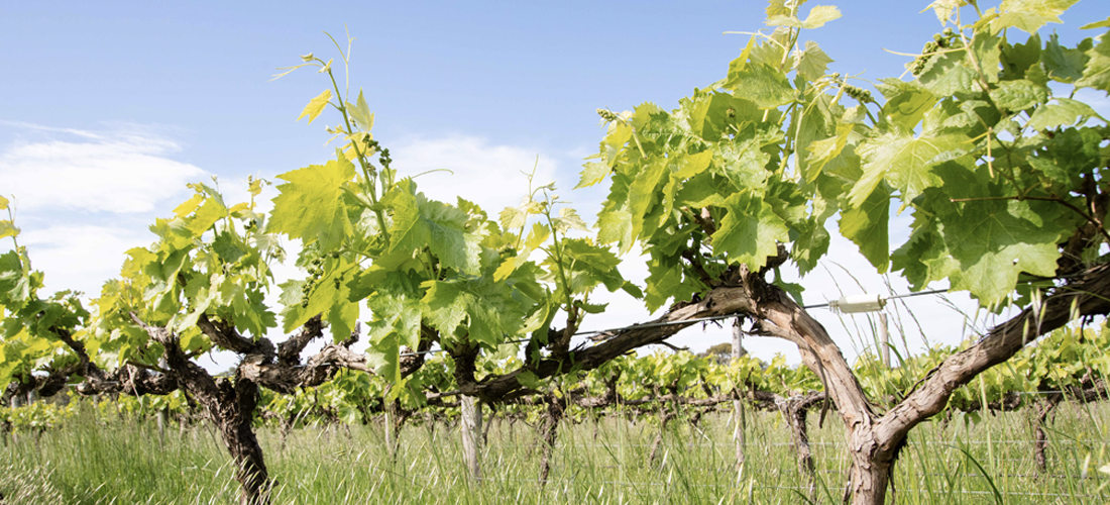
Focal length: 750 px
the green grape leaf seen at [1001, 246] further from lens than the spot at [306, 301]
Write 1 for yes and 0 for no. 0
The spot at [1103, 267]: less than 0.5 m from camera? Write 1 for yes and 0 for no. 0
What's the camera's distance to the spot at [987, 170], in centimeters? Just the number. 92.6
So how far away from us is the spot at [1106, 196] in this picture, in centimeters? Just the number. 92.3
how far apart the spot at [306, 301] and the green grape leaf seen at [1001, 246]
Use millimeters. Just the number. 1099
